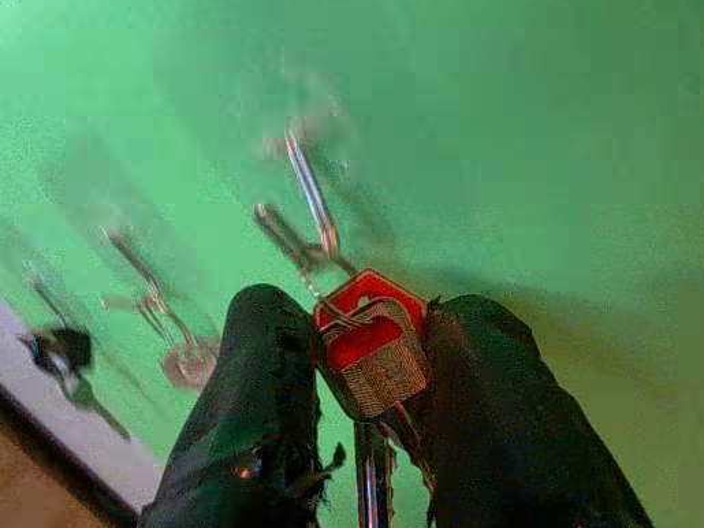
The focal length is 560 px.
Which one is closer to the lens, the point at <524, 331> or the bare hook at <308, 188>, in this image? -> Going with the point at <524, 331>.
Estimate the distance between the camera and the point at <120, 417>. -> The depth is 360 millimetres.
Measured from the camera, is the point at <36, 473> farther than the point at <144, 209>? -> Yes.
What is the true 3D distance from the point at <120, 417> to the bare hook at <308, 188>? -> Best guess: 302 millimetres.
